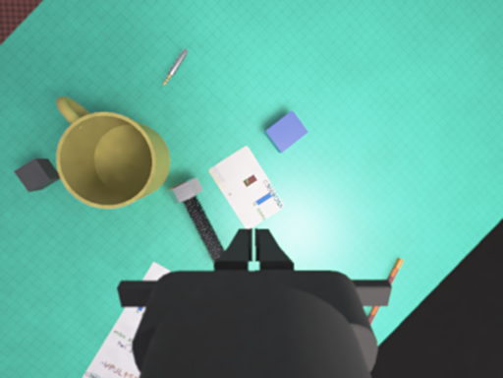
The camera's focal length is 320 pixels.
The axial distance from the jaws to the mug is 19 cm.
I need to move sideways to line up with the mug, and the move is 16 cm to the left.
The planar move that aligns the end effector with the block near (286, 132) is 4 cm to the right and 1 cm up.
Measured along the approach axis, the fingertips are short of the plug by 22 cm.
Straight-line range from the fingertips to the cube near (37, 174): 27 cm.
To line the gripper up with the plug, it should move 9 cm to the left and 8 cm up.
